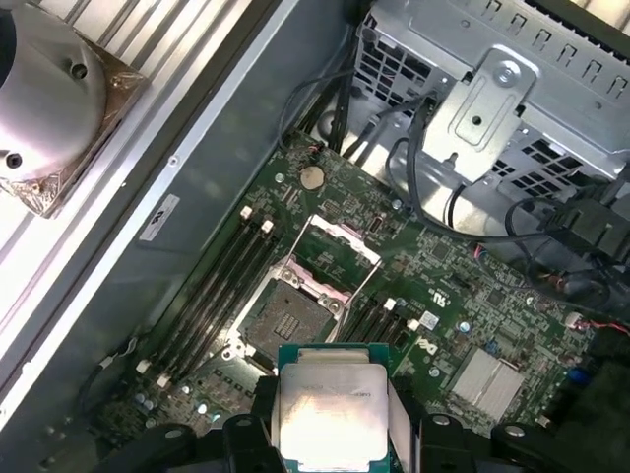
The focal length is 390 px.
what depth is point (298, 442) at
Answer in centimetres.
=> I'd estimate 15.2 centimetres.
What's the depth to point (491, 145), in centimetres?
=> 24.7 centimetres.
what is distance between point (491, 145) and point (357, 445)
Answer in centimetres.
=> About 19.5 centimetres.
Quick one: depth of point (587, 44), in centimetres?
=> It's 24.8 centimetres away.
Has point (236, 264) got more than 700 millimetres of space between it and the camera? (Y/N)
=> N
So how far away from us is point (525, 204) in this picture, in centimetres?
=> Approximately 34.2 centimetres.
